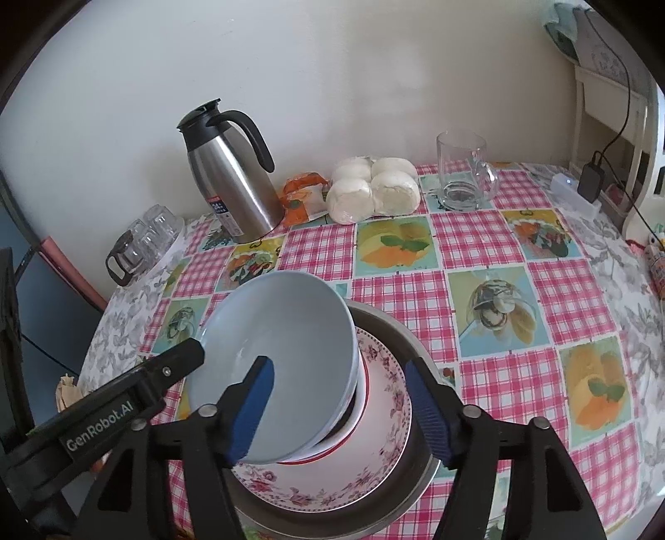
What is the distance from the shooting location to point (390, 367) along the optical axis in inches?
8.09

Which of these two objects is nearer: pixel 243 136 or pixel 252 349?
pixel 252 349

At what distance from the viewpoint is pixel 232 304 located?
0.166 m

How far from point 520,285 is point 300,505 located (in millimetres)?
335

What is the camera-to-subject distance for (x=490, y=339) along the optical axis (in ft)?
0.786

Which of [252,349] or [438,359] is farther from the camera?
[438,359]

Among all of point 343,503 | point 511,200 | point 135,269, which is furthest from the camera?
point 135,269

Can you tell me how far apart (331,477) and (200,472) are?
17.0cm

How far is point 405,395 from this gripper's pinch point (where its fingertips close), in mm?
87

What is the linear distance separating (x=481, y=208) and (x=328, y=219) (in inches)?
10.57

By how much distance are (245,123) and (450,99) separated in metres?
0.407

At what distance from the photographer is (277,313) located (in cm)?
16.5

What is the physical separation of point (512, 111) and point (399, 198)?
0.390 metres

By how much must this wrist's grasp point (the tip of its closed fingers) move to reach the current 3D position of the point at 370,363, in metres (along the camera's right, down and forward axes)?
(0.030, 0.028, 0.097)

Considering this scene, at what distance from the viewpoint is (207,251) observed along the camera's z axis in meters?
0.503

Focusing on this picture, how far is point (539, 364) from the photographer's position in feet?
0.663

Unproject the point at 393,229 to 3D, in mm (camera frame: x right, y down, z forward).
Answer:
(86, -97, 375)

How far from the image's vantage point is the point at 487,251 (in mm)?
303

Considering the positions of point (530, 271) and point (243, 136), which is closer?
point (530, 271)

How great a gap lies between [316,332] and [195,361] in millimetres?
77

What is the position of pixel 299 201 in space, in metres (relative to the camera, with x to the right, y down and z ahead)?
(-0.066, -0.159, 0.424)

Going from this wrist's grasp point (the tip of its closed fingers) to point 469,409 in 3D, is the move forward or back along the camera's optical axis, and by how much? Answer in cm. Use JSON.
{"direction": "back", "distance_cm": 5.9}

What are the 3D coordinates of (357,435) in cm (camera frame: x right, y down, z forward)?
(1.8, 12.1, 19.3)

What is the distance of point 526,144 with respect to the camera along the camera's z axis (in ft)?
1.318

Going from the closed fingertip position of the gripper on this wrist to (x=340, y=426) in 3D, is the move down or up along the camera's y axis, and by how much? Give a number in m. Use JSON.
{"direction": "down", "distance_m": 0.034}

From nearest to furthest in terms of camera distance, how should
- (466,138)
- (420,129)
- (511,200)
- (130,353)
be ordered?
(466,138) < (511,200) < (130,353) < (420,129)

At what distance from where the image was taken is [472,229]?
0.334 metres
